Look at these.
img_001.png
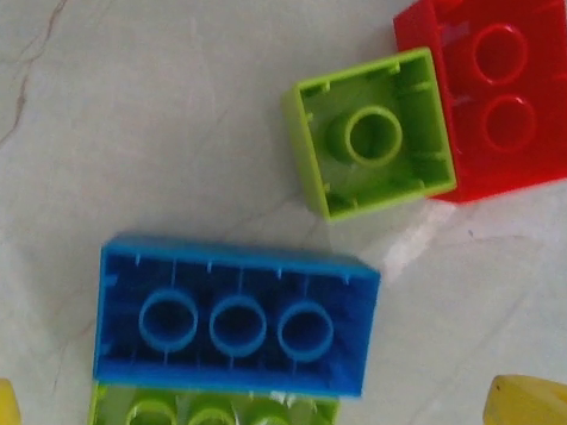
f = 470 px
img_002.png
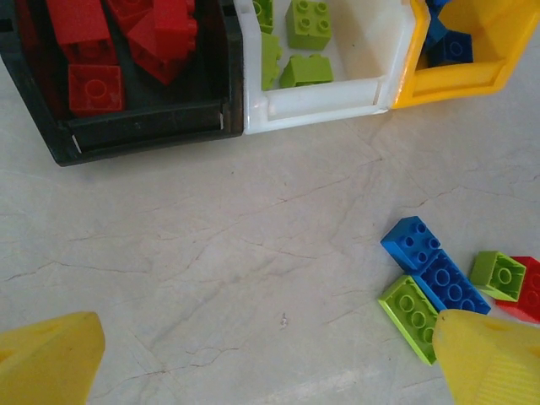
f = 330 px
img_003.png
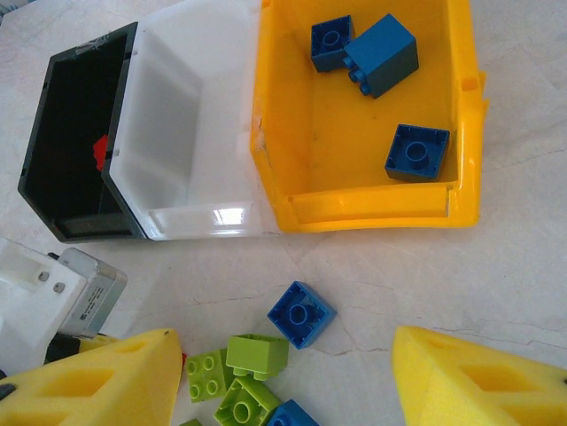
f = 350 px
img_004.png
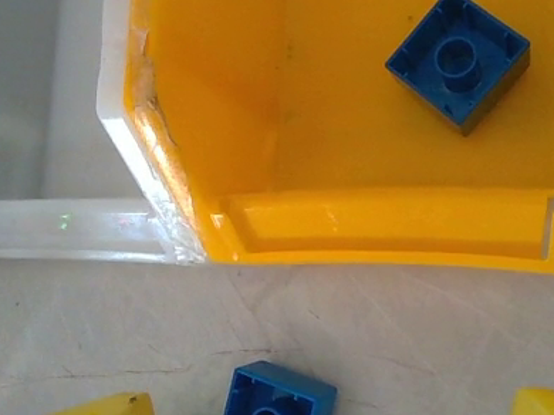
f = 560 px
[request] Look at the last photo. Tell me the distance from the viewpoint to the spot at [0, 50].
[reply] approximately 9.7 inches
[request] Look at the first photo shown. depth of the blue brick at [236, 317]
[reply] approximately 4.6 inches
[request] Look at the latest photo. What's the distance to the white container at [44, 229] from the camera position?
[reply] approximately 8.3 inches
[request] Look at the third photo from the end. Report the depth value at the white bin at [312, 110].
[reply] approximately 9.4 inches
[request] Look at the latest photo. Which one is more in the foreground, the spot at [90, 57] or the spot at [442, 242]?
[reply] the spot at [442, 242]
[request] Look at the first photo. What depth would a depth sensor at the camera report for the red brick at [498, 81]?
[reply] approximately 4.4 inches
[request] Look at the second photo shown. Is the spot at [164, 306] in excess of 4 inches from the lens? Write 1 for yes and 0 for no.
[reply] 1
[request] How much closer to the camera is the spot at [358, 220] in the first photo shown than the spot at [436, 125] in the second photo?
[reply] 6.9 inches
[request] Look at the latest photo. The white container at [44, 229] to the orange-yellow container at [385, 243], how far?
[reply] approximately 5.0 inches
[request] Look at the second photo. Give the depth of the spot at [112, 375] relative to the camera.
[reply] approximately 8.4 inches
